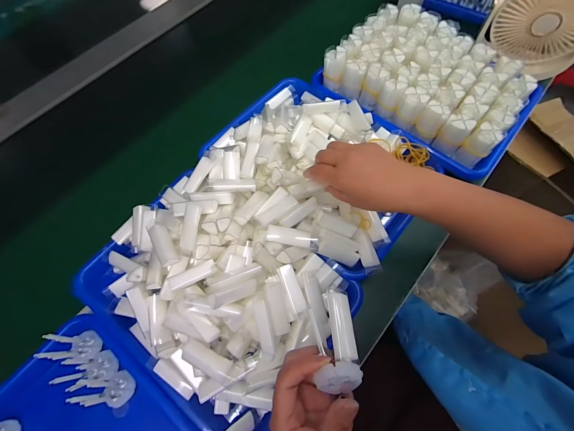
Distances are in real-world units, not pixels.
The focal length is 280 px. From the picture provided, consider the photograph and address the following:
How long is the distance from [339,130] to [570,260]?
0.310 meters

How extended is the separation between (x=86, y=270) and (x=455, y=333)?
0.520m

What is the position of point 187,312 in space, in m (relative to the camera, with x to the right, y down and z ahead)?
(-0.111, 0.108, 0.308)

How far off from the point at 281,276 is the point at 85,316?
26.3 cm

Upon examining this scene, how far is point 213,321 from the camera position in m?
0.303

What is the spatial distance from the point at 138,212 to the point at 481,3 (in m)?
0.773

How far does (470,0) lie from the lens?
578 millimetres

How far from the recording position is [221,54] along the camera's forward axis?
1.009 m

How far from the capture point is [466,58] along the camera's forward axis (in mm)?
444

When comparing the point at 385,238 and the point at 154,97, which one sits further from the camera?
the point at 154,97

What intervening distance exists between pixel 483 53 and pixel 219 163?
1.473 ft

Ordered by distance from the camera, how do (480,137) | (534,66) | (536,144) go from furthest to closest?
1. (536,144)
2. (534,66)
3. (480,137)

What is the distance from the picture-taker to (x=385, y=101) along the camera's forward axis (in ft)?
1.446

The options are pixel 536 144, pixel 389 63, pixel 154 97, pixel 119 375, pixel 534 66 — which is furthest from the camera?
pixel 154 97

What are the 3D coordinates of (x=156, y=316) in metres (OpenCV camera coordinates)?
(-0.157, 0.122, 0.333)

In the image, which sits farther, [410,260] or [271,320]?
[410,260]

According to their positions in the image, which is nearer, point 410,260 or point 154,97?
point 410,260

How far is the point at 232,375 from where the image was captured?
11.63 inches

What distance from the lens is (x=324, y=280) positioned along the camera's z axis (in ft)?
1.095

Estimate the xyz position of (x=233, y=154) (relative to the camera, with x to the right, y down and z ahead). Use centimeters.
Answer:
(-7.5, -8.7, 39.3)

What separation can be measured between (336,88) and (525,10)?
32.3 centimetres

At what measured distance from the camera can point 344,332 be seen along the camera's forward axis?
0.798 ft

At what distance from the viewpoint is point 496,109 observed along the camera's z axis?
396mm
